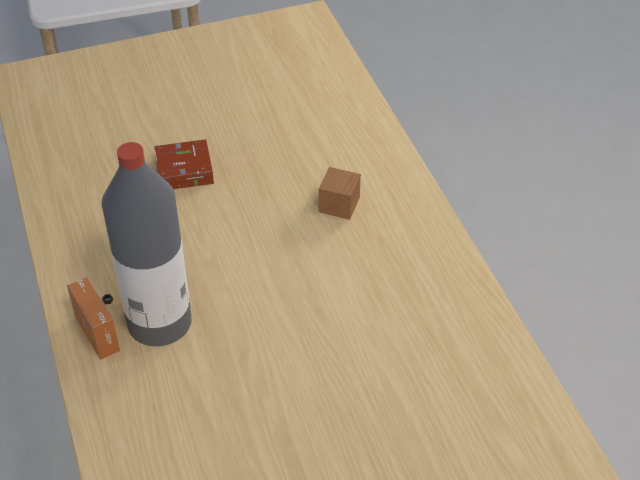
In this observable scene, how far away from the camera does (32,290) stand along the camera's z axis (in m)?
2.612

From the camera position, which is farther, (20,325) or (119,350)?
(20,325)

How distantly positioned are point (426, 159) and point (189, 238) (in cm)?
152.0

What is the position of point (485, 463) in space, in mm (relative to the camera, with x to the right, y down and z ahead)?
(202, 273, 1273)

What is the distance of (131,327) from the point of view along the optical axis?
1.384 metres

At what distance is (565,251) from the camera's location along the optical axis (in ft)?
8.890

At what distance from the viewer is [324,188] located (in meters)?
1.530

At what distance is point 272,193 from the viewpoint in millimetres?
1593

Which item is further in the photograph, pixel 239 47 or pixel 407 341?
pixel 239 47

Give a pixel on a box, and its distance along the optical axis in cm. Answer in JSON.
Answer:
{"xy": [185, 164], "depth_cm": 159.6}

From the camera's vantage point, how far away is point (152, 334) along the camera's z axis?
1374 millimetres

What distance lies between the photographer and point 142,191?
1212 millimetres

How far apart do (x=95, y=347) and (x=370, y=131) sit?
1.932ft

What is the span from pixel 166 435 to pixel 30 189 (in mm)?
505

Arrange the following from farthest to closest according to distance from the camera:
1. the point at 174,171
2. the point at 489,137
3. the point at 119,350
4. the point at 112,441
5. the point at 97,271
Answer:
the point at 489,137 → the point at 174,171 → the point at 97,271 → the point at 119,350 → the point at 112,441

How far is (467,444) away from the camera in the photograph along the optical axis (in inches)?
50.85

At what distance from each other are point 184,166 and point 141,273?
0.344 m

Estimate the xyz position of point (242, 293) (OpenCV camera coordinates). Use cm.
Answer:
(-10.8, 7.5, 145.7)
